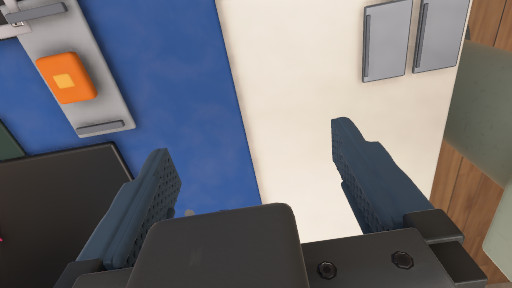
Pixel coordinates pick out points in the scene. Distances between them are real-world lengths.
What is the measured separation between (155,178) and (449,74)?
42.8 cm

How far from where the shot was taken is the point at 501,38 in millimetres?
1068

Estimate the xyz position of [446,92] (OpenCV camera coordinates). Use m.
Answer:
(0.284, -0.077, 0.394)

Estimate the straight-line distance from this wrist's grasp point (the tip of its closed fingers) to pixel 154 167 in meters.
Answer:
0.055

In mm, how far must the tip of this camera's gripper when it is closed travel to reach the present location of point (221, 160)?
284

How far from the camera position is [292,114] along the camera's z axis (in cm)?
40.7

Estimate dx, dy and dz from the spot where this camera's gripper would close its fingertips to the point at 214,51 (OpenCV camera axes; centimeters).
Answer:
(-5.2, -12.6, 18.7)

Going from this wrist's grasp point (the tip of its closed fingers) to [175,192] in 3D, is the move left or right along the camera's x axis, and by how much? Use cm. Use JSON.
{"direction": "left", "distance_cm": 4.4}

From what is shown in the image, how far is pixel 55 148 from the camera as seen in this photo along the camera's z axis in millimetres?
416

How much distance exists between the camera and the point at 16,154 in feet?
1.348

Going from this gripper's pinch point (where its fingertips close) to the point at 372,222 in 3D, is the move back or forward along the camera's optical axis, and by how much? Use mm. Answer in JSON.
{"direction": "back", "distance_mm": 53}

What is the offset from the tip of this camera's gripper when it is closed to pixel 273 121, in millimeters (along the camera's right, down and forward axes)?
(30, -41, 254)

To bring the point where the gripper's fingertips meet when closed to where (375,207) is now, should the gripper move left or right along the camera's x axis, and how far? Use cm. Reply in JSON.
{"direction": "right", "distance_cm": 4.4}

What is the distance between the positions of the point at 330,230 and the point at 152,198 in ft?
1.625

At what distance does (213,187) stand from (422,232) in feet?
1.350

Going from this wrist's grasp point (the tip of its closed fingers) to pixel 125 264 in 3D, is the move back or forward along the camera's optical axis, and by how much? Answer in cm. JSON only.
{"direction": "back", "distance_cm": 6.1}

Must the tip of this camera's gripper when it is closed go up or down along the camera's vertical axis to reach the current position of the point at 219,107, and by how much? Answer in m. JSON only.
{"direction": "up", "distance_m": 0.059}

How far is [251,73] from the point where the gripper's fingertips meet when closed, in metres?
0.238

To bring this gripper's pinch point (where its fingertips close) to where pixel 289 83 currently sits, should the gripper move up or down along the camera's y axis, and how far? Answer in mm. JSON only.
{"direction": "up", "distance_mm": 93}

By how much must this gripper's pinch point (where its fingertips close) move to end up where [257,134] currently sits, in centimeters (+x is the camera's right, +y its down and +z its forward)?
(0.5, -2.1, 26.5)
